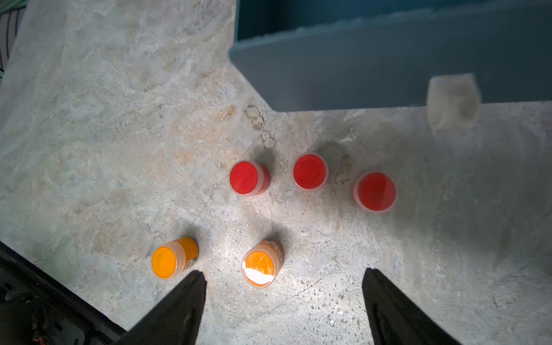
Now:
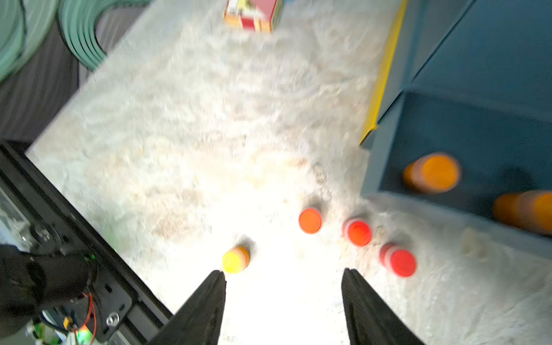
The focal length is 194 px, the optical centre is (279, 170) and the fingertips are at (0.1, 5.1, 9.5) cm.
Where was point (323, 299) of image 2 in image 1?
[294, 271]
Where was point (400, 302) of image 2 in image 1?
[392, 245]
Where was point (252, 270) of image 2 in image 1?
[202, 261]
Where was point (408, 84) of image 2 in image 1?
out of view
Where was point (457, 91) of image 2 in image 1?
out of view
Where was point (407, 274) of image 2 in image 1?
[388, 204]
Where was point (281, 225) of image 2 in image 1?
[225, 196]
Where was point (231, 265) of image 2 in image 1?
[163, 267]
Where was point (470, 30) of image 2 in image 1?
out of view
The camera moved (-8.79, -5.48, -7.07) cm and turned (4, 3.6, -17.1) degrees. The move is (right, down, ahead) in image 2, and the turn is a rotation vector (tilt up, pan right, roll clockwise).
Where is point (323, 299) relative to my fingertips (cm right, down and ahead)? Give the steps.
Same point in image 1: (294, 271)
Lens distortion: small
With the camera's turn undone = (294, 271) rotated by (-4, -3.6, 17.1) degrees = (249, 287)
Disparity in x = 249 - 323 = -74 px
Pixels from centre = 249 - 279 = -30 px
Depth = (focal length * move right - pixels from centre * move ahead) / disparity = (194 * (-8.79) - (-30) * (-7.07)) / (-74) = (-1705.26 - 212.1) / (-74) = -1917.36 / (-74) = 25.9 cm
Right of the camera ≈ 5.9 cm
Down from the camera ≈ 16.1 cm
Offset = (right, down, depth) - fingertips = (5.9, 16.1, 25.9) - (0.1, 5.1, 9.5) = (5.8, 11.0, 16.4) cm
Would the fingertips close on that exact spot? no
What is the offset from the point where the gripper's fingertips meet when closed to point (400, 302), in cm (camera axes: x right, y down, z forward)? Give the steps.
Same point in image 1: (392, 245)
Lens distortion: small
With the camera's turn undone = (392, 245) rotated by (-4, -3.6, 17.1) degrees = (351, 287)
Disparity in x = 351 - 400 = -49 px
Pixels from centre = 351 - 279 = 72 px
Depth = (focal length * move right - pixels from centre * move ahead) / disparity = (194 * (-8.79) - 72 * (-7.07)) / (-49) = (-1705.26 - (-509.04)) / (-49) = -1196.22 / (-49) = 24.4 cm
Right of the camera ≈ 15.1 cm
Down from the camera ≈ 15.5 cm
Offset = (right, down, depth) - fingertips = (15.1, 15.5, 24.4) - (0.1, 5.1, 9.5) = (15.0, 10.4, 14.9) cm
Would the fingertips close on that exact spot? no
